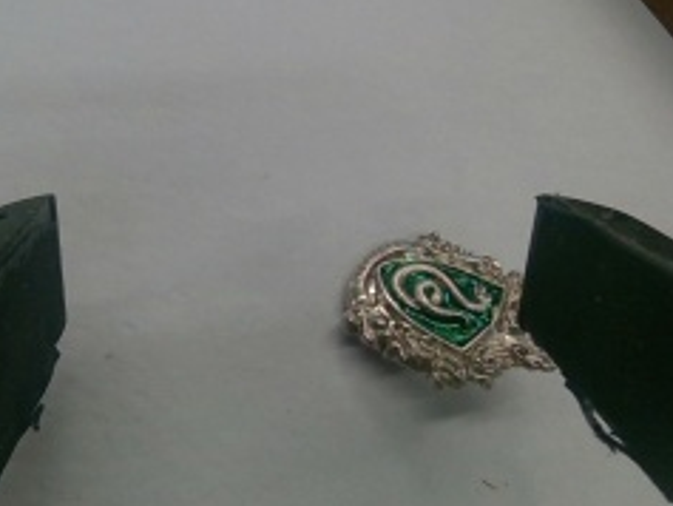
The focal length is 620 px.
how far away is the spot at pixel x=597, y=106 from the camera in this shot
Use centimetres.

18 cm

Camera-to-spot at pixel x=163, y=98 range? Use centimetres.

14 cm

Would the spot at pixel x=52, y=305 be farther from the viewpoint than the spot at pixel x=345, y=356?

No

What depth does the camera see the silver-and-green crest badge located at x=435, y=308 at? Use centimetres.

13 cm

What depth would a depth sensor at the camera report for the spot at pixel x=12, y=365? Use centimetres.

7 cm

